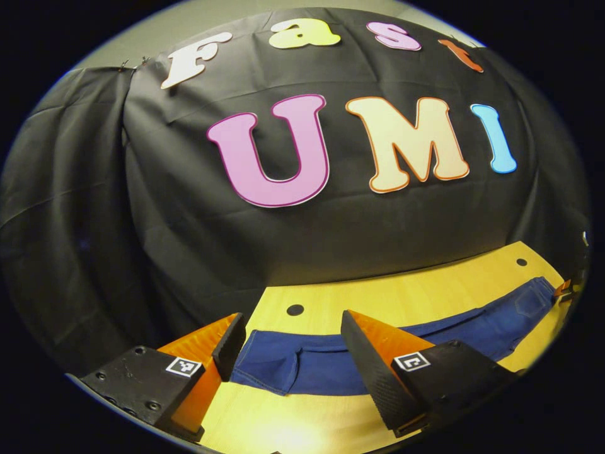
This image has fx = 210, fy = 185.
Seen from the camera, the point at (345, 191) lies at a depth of 50 cm.
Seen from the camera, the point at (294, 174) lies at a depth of 49 cm.
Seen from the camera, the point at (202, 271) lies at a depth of 68 cm.
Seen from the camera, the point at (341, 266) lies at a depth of 61 cm.
